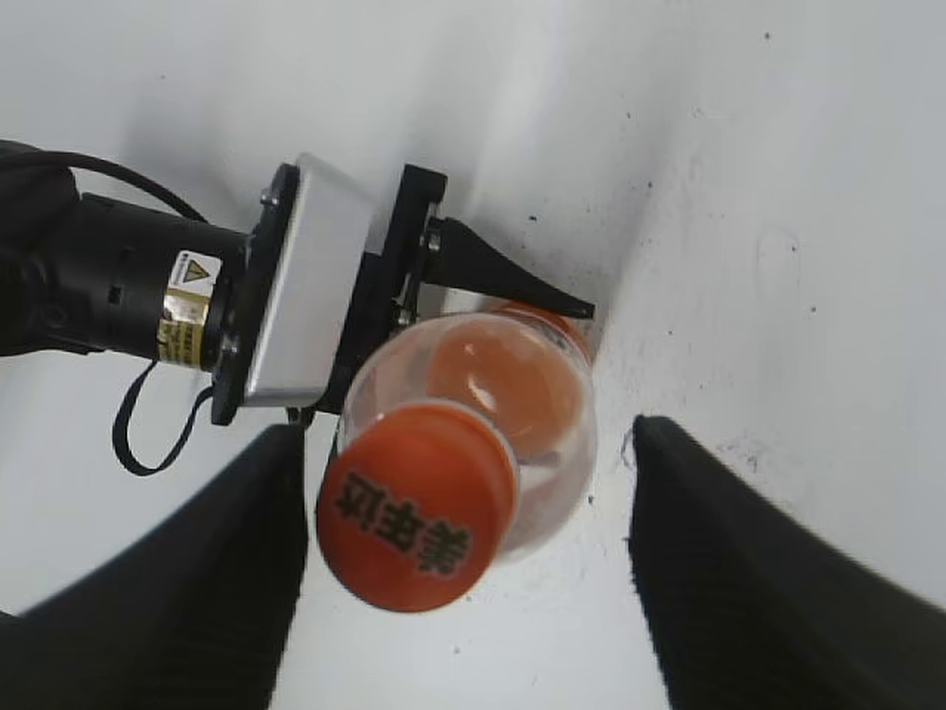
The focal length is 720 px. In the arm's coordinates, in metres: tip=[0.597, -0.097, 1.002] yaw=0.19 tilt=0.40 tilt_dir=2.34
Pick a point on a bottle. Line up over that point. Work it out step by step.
Bottle: pixel (467, 443)
Going straight down, the gripper lands at: (469, 480)
Error right in the image ~ 0.000 m
Error up in the image ~ 0.007 m
Image right, in the arm's axes = (cos(yaw), sin(yaw)) = (cos(0.19), sin(0.19)) = (0.982, 0.189)
Image up, in the arm's axes = (-sin(yaw), cos(yaw)) = (-0.189, 0.982)
Move = error right * image right + error up * image up = 0.000 * (0.982, 0.189) + 0.007 * (-0.189, 0.982) = (-0.001, 0.007) m
New position = tip + move = (0.597, -0.097) + (-0.001, 0.007) = (0.596, -0.090) m
Distance to move = sqrt((-0.001)**2 + 0.007**2) = 0.007 m
Already lined up (within 0.02 m)? 0.007 < 0.02, so yes
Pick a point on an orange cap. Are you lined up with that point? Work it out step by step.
Orange cap: pixel (416, 506)
Going straight down, the gripper lands at: (469, 480)
Error right in the image ~ -0.006 m
Error up in the image ~ -0.002 m
Image right, in the arm's axes = (cos(yaw), sin(yaw)) = (cos(0.19), sin(0.19)) = (0.982, 0.189)
Image up, in the arm's axes = (-sin(yaw), cos(yaw)) = (-0.189, 0.982)
Move = error right * image right + error up * image up = -0.006 * (0.982, 0.189) + (-0.002) * (-0.189, 0.982) = (-0.006, -0.003) m
New position = tip + move = (0.597, -0.097) + (-0.006, -0.003) = (0.591, -0.100) m
Distance to move = sqrt((-0.006)**2 + (-0.003)**2) = 0.007 m
Lined up (within 0.02 m)? 0.007 < 0.02, so yes
